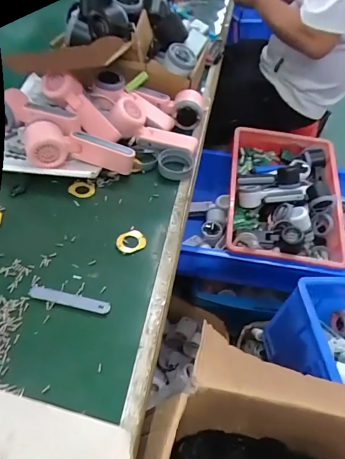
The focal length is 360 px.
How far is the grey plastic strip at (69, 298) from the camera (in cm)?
42.7
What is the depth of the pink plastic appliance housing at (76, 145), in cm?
56.2
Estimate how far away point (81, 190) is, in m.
0.55
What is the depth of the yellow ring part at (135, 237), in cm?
49.5
